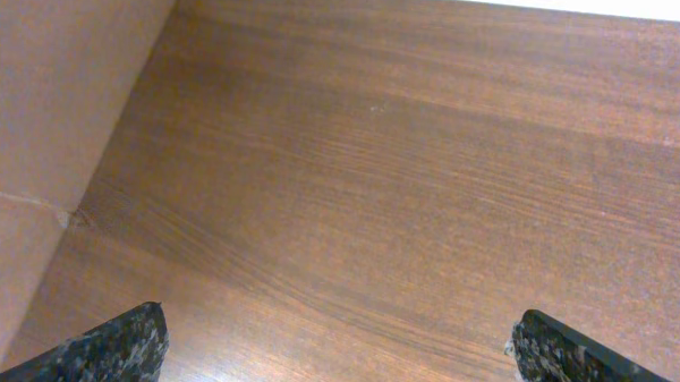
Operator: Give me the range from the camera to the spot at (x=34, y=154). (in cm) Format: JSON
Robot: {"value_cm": 46.8}
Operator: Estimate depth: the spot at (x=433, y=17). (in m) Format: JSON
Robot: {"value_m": 0.472}
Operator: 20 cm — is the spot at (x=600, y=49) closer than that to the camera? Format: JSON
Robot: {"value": false}
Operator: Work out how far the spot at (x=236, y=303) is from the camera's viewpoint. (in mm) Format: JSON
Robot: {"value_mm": 429}
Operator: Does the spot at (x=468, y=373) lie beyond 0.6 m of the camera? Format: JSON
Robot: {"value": false}
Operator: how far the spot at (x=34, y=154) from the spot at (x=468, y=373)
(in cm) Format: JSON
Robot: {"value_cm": 56.8}
